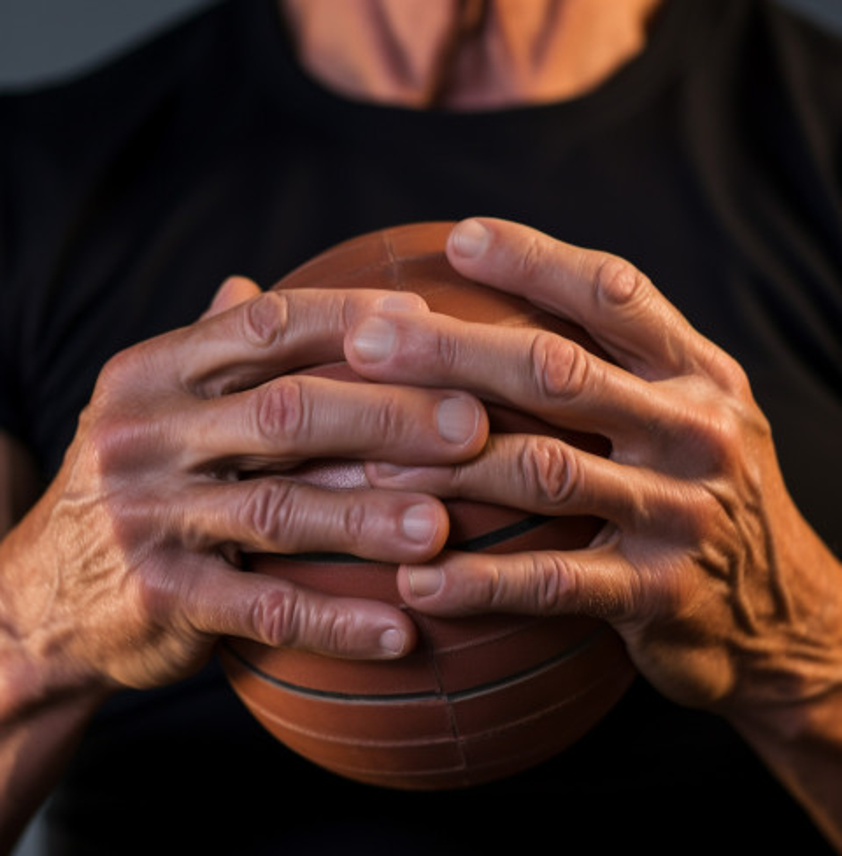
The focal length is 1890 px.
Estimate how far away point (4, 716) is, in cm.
73.5
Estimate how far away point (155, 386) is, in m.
0.648
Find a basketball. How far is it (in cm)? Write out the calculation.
Position in the image: (456, 660)
Edges: (425, 223), (441, 786)
Apparent size = √((441 - 425)² + (786 - 223)²) = 563 px
Physical size ≈ 19.0 cm
Depth = focal length · physical size / apparent size = 1890 · 19.0 / 563 = 63.8 cm
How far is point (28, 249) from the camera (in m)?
0.837
